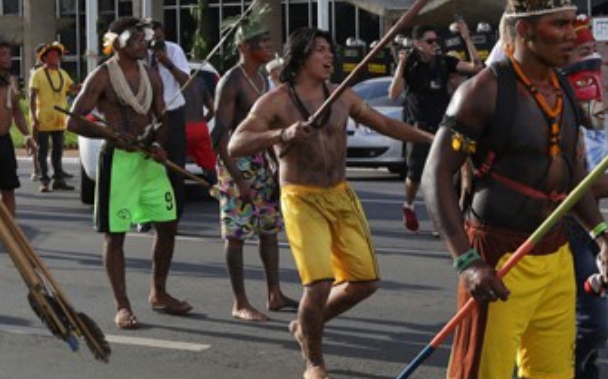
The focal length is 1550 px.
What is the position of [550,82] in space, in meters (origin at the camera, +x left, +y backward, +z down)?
(-0.83, -5.27, -0.36)

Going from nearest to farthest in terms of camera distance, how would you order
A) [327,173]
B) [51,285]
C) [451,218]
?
[51,285] < [451,218] < [327,173]

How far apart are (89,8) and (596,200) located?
3204 centimetres

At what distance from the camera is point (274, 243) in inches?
402

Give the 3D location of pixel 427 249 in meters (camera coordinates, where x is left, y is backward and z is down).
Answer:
(-1.04, -13.13, 0.51)

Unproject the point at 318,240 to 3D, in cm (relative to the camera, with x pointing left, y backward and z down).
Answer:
(-8, -813, 27)

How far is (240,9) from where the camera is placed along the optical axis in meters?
49.4

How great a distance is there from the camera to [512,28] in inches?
204

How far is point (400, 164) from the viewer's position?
793 inches

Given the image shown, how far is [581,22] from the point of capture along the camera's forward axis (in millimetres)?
5408

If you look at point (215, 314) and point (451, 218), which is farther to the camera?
point (215, 314)

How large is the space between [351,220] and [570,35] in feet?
10.5

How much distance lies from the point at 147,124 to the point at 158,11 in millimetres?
34848

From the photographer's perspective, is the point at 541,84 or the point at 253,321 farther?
the point at 253,321

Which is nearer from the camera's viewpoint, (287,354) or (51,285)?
(51,285)

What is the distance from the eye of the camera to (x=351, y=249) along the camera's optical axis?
8196mm

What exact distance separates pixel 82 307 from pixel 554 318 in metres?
5.87

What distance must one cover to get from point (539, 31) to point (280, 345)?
170 inches

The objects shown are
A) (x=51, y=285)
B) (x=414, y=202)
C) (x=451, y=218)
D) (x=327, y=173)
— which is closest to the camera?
(x=51, y=285)

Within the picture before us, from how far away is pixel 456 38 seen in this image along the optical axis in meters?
17.1

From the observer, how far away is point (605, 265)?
19.8ft

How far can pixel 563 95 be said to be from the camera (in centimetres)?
531

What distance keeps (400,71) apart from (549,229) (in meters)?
9.31
